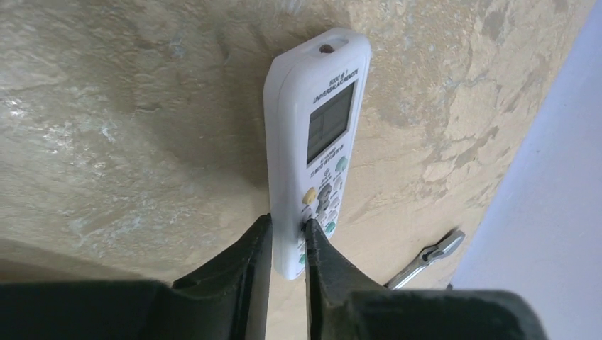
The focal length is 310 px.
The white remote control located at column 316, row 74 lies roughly 78 millimeters from the fingertips.
